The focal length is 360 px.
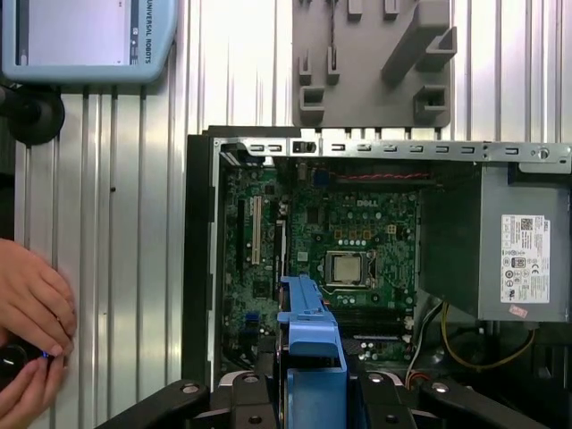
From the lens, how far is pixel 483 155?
0.992 feet

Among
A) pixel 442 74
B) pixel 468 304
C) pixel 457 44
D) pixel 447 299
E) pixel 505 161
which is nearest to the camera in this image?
pixel 505 161

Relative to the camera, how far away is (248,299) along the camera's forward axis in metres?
0.460

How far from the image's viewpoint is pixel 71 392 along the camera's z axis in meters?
0.482

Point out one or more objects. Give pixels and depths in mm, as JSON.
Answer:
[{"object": "power supply", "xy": [523, 259], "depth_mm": 312}]

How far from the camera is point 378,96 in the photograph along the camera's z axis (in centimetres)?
46.8

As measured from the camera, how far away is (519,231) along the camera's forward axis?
0.312 metres

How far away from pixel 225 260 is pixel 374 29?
1.189 ft

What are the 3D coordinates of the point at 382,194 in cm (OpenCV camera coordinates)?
(12.6, -3.3, 45.7)

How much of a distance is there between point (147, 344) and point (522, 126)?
58.3cm

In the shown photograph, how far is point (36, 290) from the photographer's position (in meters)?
0.450

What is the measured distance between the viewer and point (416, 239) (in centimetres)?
46.4

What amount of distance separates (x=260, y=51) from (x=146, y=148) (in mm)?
205

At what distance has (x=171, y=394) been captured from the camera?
104mm

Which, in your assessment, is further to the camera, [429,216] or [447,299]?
[429,216]

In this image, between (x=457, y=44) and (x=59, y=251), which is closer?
(x=457, y=44)

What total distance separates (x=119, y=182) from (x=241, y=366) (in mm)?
295

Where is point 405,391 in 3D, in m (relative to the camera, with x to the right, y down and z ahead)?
(0.039, 0.055, 0.113)
